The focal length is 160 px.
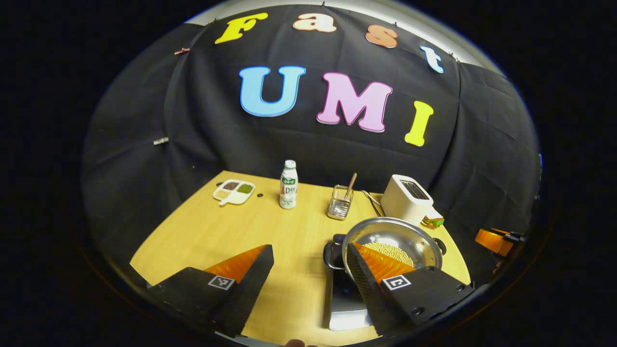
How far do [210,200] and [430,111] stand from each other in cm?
125.9

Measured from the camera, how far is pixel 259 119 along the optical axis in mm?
694

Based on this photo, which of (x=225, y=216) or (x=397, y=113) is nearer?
(x=225, y=216)

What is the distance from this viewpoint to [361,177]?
2.674 feet

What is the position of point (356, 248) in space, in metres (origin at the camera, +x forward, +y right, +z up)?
(0.128, 0.047, -0.079)

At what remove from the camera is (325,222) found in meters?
0.526

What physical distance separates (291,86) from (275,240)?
736 mm

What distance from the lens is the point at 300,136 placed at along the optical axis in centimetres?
74.1

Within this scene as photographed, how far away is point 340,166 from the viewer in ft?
2.628

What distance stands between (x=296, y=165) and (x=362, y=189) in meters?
0.402

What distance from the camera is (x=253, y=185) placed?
2.182ft

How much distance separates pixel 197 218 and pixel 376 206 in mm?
739

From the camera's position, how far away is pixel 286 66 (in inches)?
22.59

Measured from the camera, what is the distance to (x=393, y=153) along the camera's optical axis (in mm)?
751

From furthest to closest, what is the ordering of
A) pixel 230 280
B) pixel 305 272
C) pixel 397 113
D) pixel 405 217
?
pixel 397 113 → pixel 405 217 → pixel 305 272 → pixel 230 280

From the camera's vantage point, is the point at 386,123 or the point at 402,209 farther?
the point at 386,123

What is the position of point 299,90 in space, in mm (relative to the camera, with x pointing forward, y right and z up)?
(634, -42, 465)

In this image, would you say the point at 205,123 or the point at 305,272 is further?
the point at 205,123

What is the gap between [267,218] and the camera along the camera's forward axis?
0.518 meters

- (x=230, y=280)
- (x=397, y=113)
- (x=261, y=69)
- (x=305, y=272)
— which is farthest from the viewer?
(x=397, y=113)

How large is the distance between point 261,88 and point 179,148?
65.0 cm

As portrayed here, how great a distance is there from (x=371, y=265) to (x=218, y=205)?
1.933 feet

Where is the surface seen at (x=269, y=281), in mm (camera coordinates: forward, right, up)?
(285, -93, -290)
